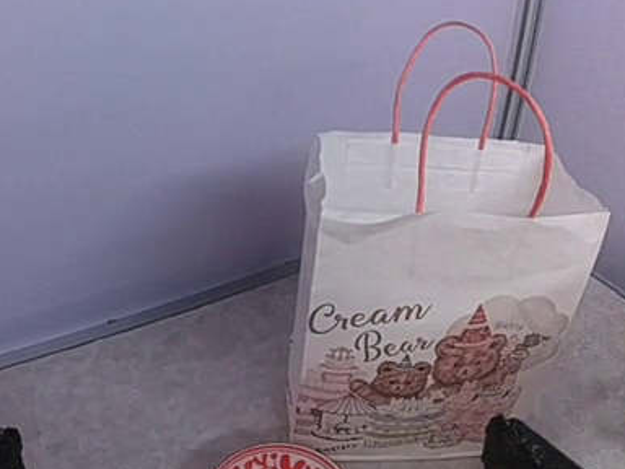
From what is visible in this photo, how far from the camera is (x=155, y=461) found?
0.481 metres

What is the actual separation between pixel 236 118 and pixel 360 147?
0.651 feet

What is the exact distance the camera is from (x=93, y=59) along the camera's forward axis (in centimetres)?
46.8

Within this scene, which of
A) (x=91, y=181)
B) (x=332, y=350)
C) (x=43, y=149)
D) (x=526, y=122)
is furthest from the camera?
(x=526, y=122)

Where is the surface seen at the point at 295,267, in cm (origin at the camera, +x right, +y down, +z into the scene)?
(-2.2, 4.3, 74.2)

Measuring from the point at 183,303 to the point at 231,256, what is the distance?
0.274ft

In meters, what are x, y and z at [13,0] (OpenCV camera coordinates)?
(-0.242, -0.189, 0.397)

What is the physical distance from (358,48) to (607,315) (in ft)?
1.555

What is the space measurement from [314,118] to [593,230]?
1.216 feet

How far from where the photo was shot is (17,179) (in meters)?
0.481

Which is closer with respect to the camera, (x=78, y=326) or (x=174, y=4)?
(x=174, y=4)

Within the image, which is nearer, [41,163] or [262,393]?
[41,163]

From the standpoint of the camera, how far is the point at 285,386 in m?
0.573

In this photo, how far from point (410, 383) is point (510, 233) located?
14.5 centimetres

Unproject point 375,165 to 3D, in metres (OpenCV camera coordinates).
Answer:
(0.050, -0.054, 0.452)

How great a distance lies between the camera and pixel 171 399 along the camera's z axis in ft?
1.774

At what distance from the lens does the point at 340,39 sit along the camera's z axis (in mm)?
622

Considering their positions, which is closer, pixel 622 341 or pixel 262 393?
pixel 262 393

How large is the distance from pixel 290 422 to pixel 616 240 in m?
0.595

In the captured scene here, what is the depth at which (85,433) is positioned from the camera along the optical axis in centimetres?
49.2

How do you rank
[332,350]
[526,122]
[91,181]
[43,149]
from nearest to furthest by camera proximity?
[332,350] → [43,149] → [91,181] → [526,122]

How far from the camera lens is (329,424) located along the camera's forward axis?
1.519ft

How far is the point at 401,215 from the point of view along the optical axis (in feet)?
1.154
